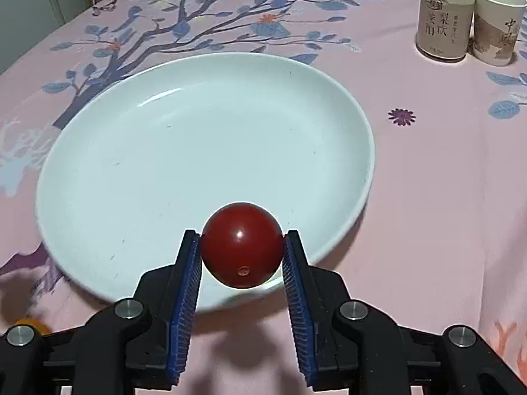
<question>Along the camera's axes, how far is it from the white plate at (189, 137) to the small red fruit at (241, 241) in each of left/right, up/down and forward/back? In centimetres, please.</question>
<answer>right: 4.6cm; down: 3.9cm; back: 20.4cm</answer>
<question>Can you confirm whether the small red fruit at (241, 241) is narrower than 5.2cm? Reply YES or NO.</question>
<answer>YES</answer>
